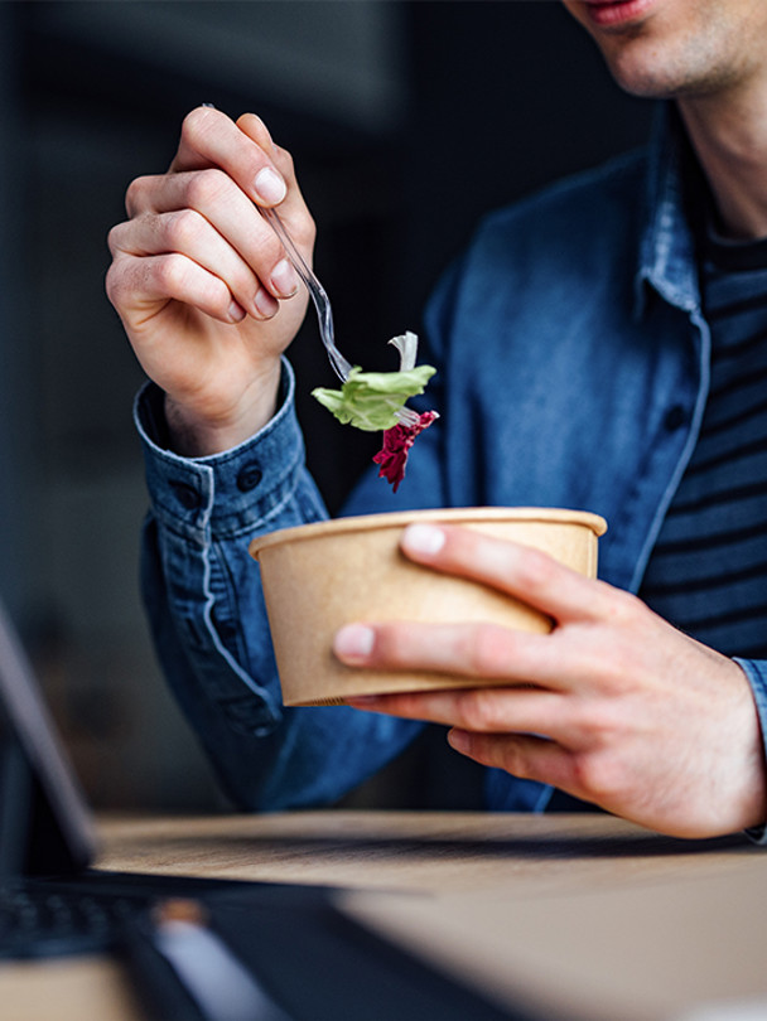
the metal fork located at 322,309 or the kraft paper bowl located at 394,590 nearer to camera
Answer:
the kraft paper bowl
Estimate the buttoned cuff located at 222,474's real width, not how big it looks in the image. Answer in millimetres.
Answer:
91 millimetres
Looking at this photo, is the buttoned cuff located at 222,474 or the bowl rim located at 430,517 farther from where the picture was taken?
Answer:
the buttoned cuff
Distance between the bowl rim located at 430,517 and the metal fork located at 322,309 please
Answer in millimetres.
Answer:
195 millimetres
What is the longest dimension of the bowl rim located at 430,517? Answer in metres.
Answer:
0.144 metres
